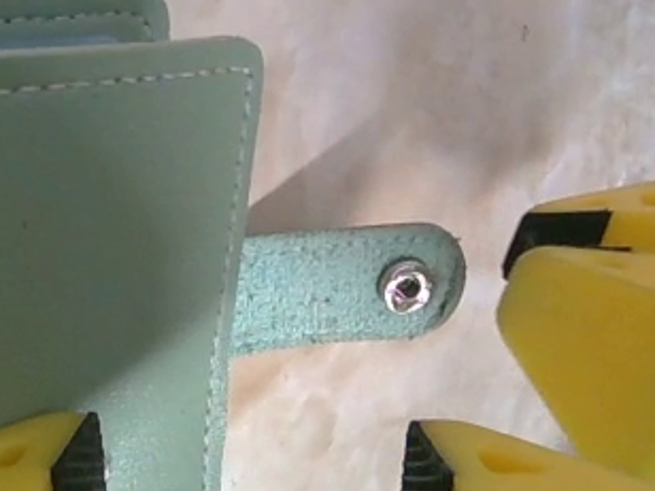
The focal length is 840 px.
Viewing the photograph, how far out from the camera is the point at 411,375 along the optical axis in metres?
0.213

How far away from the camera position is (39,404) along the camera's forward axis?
8.9 cm

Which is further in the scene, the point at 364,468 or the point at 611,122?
the point at 611,122

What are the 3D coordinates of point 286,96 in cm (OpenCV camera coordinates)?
(-0.7, -2.6, 14.4)

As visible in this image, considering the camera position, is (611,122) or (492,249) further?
(611,122)

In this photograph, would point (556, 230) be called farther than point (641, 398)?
Yes

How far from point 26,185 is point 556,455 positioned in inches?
2.24

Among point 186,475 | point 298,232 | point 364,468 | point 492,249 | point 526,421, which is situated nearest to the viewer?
point 186,475

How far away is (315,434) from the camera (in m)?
0.182

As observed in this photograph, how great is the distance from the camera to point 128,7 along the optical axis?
4.26 inches

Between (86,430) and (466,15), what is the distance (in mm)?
138

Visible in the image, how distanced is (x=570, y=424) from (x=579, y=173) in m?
0.164

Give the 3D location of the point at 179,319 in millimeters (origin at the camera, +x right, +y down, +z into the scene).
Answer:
(-18, 9, 102)

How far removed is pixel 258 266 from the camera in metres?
0.143

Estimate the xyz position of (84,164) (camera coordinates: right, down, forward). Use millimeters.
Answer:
(-25, -8, 84)

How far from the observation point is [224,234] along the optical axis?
0.342ft

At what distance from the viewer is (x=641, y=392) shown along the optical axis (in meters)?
0.120

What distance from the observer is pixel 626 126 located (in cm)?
30.8

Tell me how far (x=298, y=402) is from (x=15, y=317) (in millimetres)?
97

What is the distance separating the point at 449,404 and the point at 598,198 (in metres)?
0.091

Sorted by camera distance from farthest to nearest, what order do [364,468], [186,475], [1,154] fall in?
[364,468], [186,475], [1,154]

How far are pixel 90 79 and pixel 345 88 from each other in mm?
82

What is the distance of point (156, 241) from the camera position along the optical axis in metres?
0.095
